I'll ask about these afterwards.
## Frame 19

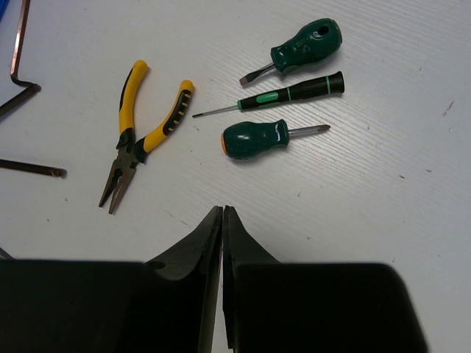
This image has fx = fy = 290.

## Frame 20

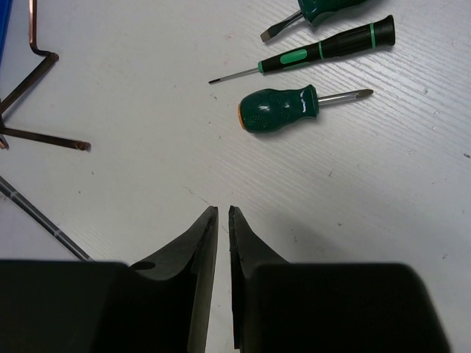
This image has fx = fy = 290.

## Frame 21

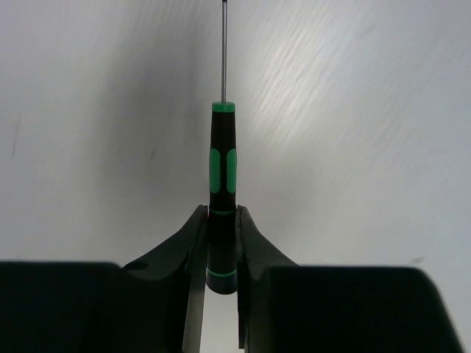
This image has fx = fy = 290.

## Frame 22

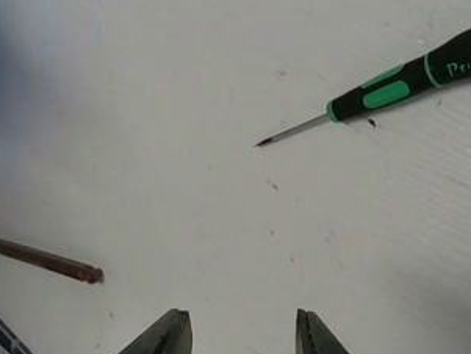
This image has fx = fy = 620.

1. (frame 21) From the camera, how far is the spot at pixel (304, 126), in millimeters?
Approx. 194 mm
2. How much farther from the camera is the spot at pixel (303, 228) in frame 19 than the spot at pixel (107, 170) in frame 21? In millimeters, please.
67 mm
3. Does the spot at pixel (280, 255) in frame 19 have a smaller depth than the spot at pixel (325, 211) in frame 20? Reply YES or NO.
NO
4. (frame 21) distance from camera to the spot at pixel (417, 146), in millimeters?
Approx. 201 mm
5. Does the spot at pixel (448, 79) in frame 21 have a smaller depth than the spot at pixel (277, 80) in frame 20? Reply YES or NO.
YES
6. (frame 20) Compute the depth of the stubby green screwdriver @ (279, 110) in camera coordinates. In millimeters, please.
Approx. 211 mm
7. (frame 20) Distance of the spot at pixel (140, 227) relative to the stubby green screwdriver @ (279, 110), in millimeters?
Approx. 203 mm
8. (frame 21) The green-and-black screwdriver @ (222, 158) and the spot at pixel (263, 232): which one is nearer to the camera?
The green-and-black screwdriver @ (222, 158)
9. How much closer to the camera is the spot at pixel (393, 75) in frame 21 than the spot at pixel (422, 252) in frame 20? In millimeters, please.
30 mm
